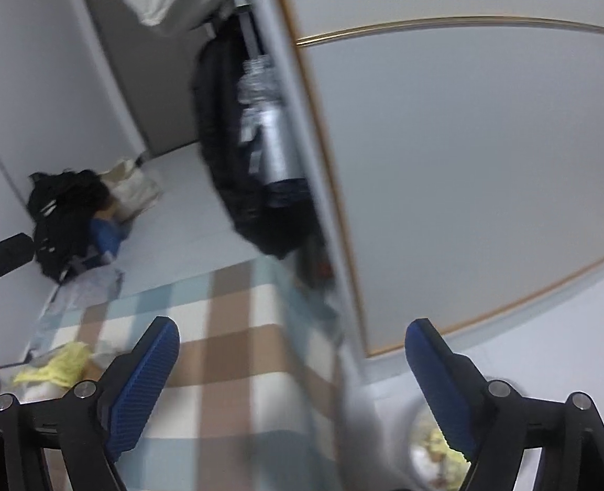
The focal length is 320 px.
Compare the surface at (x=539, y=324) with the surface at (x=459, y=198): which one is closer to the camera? the surface at (x=459, y=198)
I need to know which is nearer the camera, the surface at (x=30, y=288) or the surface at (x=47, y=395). the surface at (x=47, y=395)
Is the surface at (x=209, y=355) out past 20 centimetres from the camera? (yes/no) yes
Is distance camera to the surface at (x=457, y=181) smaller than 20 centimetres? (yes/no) no
